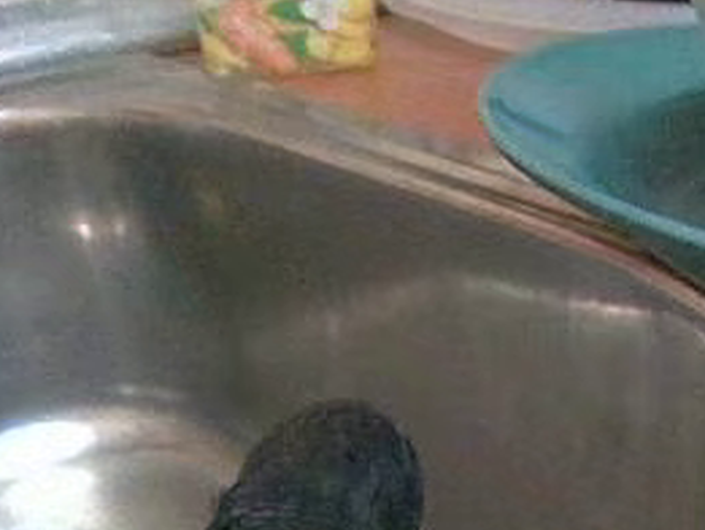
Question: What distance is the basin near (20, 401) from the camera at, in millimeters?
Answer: Somewhere near 451 millimeters.

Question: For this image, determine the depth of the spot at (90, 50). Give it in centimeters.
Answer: I'd say 50 centimeters.

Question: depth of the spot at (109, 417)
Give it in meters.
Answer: About 0.46 meters.

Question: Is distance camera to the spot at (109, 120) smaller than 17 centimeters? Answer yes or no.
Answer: No.

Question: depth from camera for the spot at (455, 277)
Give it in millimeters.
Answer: Maybe 315 millimeters.

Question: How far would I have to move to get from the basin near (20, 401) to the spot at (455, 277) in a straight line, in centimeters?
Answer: approx 22 centimeters

